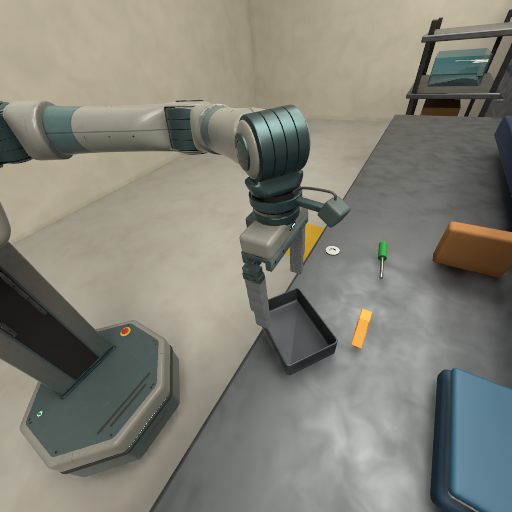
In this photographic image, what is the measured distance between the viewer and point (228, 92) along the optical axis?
4298mm

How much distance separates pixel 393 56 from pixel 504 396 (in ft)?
15.850

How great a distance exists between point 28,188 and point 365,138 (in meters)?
4.181

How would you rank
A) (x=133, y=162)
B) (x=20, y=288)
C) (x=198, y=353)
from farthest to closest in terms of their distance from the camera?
1. (x=133, y=162)
2. (x=198, y=353)
3. (x=20, y=288)

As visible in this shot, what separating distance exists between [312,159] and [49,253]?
3.071m

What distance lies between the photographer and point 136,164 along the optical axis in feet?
10.565

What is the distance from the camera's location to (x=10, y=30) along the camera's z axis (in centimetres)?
198.1

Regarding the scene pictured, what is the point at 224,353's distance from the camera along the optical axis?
52.95 inches

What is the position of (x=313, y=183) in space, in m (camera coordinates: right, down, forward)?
(0.643, -0.810, 2.728)

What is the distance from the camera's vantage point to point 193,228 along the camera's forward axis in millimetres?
2281

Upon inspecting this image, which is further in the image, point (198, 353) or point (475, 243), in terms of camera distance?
point (198, 353)

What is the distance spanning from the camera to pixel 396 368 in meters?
0.452

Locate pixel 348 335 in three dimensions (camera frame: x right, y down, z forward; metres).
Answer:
(0.192, 0.165, 0.508)

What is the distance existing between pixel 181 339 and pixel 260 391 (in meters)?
1.112

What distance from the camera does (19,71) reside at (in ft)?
6.848

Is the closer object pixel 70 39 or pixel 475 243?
pixel 475 243

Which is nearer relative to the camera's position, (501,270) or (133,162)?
(501,270)

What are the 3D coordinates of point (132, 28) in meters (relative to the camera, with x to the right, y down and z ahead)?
(-1.381, -2.543, 2.730)

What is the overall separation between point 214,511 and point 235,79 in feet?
17.516

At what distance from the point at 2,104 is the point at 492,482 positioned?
1.032 meters

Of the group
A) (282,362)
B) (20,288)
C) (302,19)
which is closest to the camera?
(282,362)

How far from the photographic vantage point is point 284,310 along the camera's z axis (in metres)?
0.563

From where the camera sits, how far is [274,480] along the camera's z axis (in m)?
0.353
